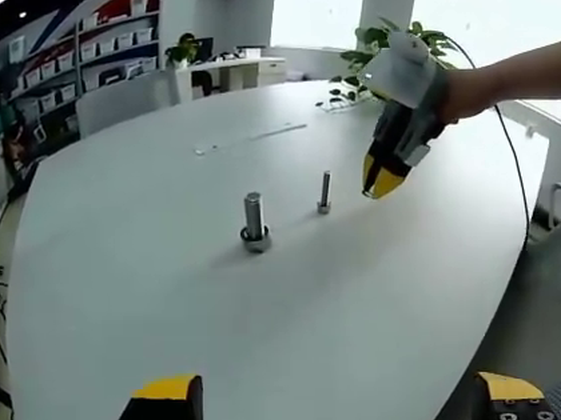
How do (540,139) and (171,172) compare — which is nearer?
(171,172)

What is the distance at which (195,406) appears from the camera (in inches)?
3.40

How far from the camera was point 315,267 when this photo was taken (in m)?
0.302

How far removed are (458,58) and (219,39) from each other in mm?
4176

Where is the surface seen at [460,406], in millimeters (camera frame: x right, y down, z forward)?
(144, 159, 155)

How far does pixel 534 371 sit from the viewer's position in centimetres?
15.4

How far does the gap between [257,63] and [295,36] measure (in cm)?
73.6

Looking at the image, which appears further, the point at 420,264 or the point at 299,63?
the point at 299,63

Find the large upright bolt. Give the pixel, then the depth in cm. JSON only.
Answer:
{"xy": [254, 219], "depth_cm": 30.6}

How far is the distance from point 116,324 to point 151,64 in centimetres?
517.2

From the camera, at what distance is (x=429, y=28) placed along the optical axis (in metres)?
1.967

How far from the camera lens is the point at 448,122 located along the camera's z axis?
264 millimetres

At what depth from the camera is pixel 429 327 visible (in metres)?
0.226

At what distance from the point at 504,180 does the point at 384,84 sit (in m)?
0.509

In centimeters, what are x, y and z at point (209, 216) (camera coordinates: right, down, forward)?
(-10.0, 0.7, 38.7)

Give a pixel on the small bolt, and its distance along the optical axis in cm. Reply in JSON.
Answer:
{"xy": [325, 194], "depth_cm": 37.8}

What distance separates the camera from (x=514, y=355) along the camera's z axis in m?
0.182

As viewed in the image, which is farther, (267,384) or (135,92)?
(135,92)

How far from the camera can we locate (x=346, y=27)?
2760 mm
